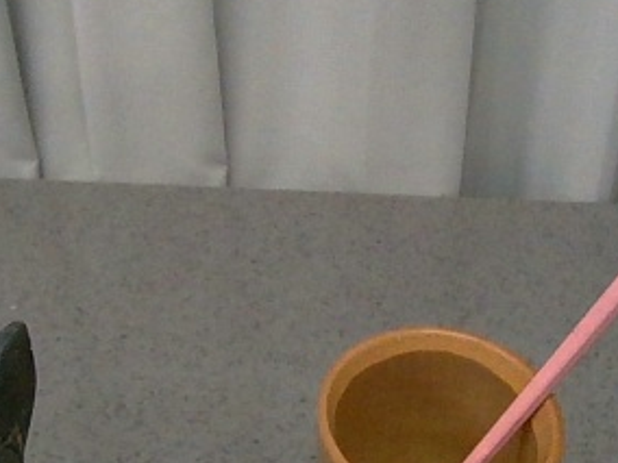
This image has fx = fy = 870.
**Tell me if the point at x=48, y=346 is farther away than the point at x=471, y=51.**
No

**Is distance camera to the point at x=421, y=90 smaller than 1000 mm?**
Yes

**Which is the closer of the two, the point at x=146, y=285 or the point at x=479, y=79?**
The point at x=146, y=285 and the point at x=479, y=79 differ in depth, and the closer of them is the point at x=146, y=285.

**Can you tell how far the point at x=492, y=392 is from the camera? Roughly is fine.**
Relative to the camera, the point at x=492, y=392 sits at a depth of 328 mm.

